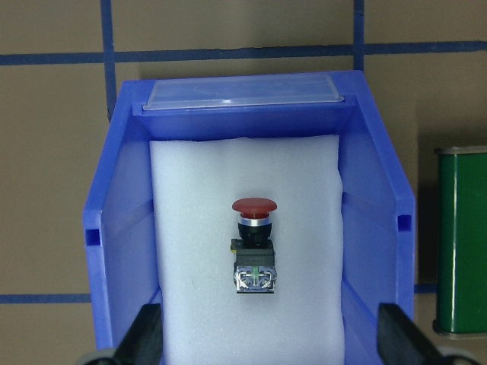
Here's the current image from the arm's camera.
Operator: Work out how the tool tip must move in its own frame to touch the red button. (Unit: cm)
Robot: 1 centimeter left, 2 centimeters up, 13 centimeters forward.
